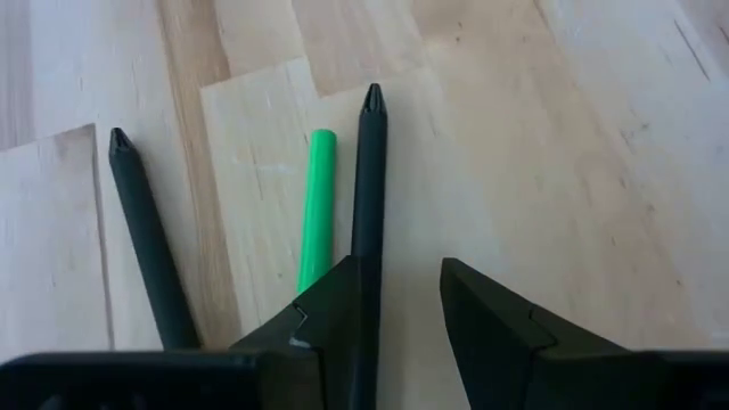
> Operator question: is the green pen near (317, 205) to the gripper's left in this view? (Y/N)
Y
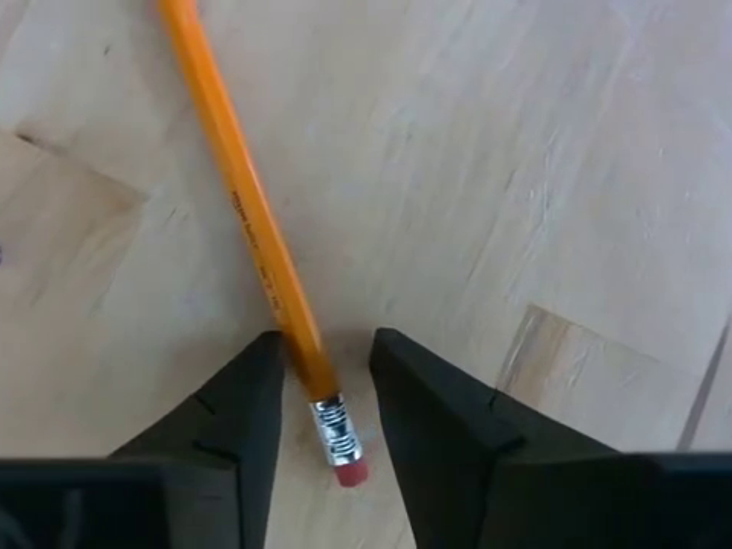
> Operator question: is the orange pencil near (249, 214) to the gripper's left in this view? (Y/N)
Y
